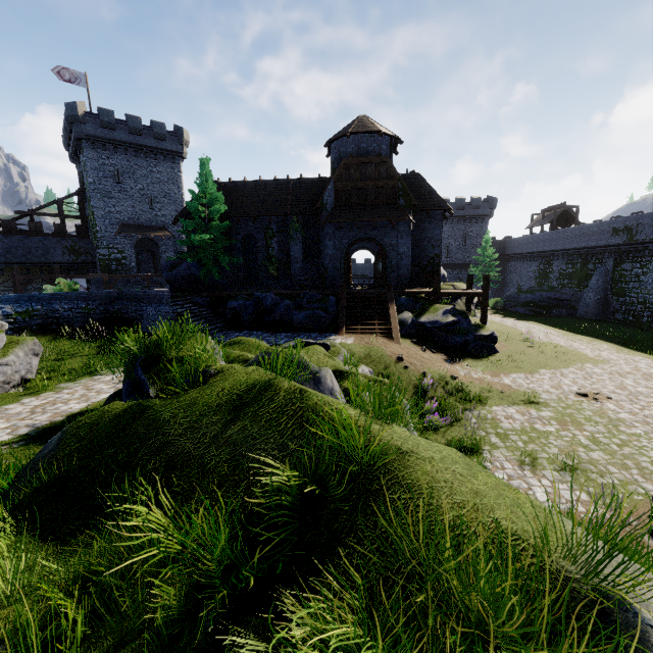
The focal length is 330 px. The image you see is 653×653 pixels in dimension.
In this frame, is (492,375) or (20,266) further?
(20,266)

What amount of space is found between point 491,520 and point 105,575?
3.39 m

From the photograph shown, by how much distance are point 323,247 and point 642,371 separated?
64.3ft

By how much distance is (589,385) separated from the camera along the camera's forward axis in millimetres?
15258

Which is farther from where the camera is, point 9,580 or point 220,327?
point 220,327

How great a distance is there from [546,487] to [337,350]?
27.0 ft

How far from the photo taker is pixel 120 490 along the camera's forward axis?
3730 mm

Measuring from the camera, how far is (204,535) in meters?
3.15

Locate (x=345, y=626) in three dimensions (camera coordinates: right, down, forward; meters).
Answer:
(0.13, 2.09, 2.28)

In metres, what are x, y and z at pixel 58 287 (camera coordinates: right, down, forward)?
(-15.70, -2.30, 19.14)

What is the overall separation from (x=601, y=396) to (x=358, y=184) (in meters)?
18.2

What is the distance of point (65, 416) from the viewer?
7.14m

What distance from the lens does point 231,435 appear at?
13.0 ft

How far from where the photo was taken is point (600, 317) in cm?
3478

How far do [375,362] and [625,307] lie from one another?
32.3 meters

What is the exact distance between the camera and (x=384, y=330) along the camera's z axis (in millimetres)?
18875

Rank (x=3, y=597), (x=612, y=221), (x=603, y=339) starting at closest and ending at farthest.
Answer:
1. (x=3, y=597)
2. (x=603, y=339)
3. (x=612, y=221)

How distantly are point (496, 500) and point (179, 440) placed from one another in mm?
3584

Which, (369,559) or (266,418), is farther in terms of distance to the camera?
(266,418)

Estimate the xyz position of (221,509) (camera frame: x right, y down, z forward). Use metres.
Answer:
(-1.07, 1.87, 3.33)

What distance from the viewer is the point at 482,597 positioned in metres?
2.19

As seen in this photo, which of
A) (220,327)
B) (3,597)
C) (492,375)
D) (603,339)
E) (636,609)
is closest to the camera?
(636,609)

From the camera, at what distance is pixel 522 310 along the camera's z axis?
39594mm
